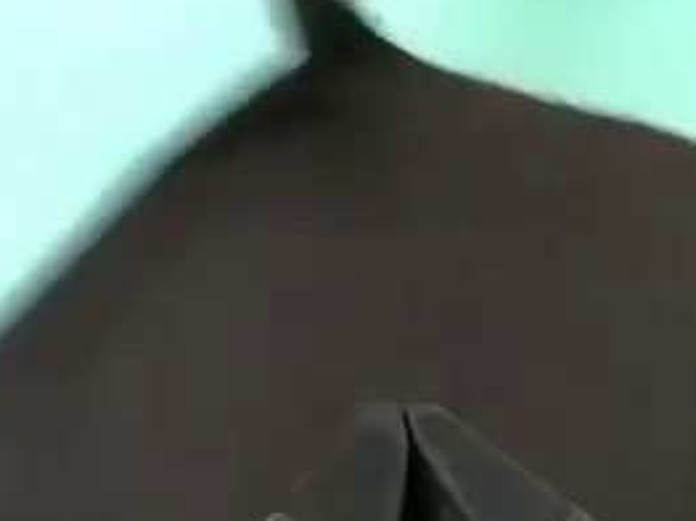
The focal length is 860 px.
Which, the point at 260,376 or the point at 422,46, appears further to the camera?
the point at 422,46

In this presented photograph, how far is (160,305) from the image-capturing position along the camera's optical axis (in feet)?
0.921

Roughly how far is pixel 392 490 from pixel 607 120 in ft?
0.886

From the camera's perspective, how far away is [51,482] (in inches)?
9.57

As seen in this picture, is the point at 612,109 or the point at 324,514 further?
the point at 612,109

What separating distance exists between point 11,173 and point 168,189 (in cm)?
7.0

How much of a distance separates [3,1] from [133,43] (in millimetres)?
84

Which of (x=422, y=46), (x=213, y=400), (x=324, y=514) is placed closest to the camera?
(x=324, y=514)

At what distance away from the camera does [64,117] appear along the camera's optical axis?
1.160ft

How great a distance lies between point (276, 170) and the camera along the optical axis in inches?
12.33

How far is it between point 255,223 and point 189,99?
8.5cm

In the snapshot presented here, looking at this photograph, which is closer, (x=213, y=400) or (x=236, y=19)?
(x=213, y=400)

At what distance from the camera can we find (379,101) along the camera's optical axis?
0.331m

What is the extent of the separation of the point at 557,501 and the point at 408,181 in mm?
236

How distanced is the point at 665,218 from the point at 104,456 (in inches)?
7.81

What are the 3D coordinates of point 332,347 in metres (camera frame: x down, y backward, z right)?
(0.028, -0.267, -0.005)

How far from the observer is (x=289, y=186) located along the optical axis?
308 mm

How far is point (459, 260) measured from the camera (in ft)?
0.936

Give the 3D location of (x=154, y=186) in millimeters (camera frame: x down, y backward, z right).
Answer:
(-27, -316, -72)

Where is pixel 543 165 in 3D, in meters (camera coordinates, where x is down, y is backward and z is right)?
(-0.034, -0.309, 0.069)

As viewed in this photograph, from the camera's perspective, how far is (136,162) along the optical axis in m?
0.330

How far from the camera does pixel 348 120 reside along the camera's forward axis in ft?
1.071

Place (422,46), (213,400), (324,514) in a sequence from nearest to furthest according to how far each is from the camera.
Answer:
(324,514) → (213,400) → (422,46)
